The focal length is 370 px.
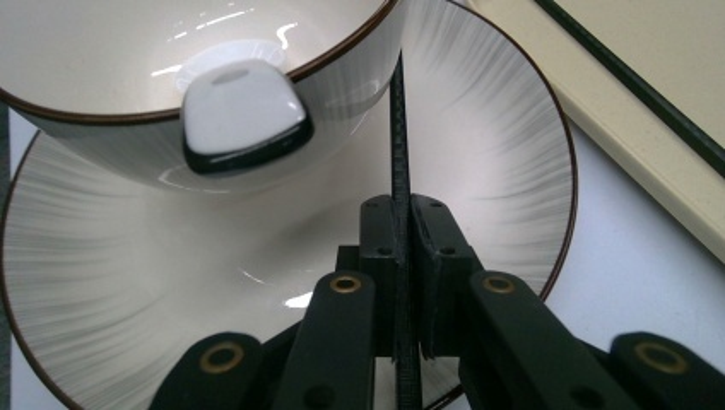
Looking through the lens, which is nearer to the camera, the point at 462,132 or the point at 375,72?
the point at 375,72

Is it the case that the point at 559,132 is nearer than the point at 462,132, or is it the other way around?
the point at 559,132

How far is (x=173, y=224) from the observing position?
0.14 metres

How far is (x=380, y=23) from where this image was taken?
85 mm

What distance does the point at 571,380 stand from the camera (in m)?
0.05

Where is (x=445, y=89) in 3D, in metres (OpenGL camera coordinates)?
(0.035, 0.049, -0.156)

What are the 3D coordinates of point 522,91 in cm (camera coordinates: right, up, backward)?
(5.7, 4.1, -13.2)

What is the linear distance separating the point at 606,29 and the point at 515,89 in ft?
0.28

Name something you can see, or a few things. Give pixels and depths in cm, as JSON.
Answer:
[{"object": "thin black chopstick", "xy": [399, 128], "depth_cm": 11.0}]

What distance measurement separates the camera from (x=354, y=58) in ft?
0.28

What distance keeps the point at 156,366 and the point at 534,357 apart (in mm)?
105

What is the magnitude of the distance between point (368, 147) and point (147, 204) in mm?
89

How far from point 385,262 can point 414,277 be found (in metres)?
0.02

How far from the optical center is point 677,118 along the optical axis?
14.7cm

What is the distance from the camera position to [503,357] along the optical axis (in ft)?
0.18

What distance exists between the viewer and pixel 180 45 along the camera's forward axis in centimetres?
14.2

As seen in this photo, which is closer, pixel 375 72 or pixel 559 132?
pixel 375 72

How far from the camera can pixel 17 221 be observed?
117 millimetres
